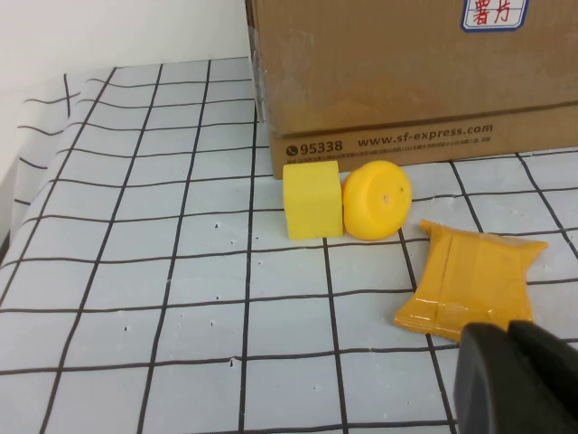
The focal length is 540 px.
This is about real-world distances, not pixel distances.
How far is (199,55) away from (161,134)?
5.34 inches

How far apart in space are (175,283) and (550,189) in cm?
25.3

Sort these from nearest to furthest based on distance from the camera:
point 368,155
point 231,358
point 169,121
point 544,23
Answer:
point 231,358, point 544,23, point 368,155, point 169,121

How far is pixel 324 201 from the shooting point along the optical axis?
0.33m

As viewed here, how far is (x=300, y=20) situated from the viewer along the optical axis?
0.32m

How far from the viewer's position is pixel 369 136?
37.4 cm

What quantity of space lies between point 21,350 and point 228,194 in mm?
164

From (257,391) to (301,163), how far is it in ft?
0.57

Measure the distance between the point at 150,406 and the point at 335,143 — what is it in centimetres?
20.7

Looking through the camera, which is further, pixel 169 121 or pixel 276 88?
pixel 169 121

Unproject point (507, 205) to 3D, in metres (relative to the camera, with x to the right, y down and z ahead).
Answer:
(0.144, -0.012, 0.358)

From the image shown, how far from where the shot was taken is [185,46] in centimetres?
54.8

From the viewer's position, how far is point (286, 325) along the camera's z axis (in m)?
0.30

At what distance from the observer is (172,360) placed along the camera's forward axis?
0.942 ft

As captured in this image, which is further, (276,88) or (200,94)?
(200,94)

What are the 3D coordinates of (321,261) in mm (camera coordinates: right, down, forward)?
(22, 23, 333)

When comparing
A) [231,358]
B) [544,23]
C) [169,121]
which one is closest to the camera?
[231,358]

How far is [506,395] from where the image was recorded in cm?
8.3

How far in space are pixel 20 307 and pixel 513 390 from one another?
304 millimetres

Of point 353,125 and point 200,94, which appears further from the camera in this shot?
point 200,94

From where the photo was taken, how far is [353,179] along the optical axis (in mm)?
333

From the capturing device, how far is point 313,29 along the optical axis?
0.32m

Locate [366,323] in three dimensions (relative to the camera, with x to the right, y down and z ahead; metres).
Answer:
(0.044, 0.054, 0.295)
